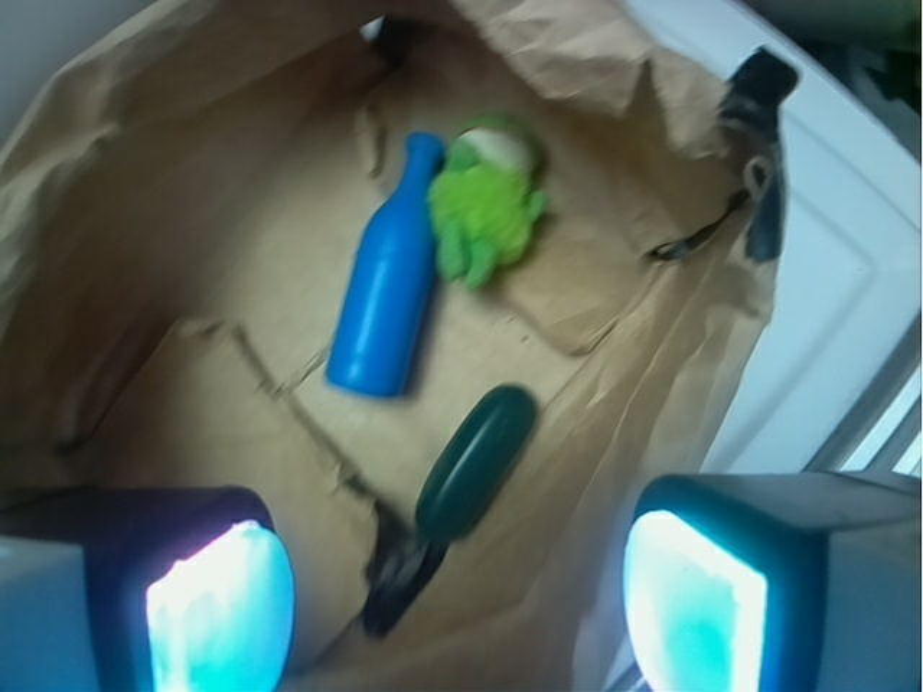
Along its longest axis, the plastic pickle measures 3.0 inches.
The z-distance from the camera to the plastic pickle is 7.5 inches.
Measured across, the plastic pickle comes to 1.1 inches.
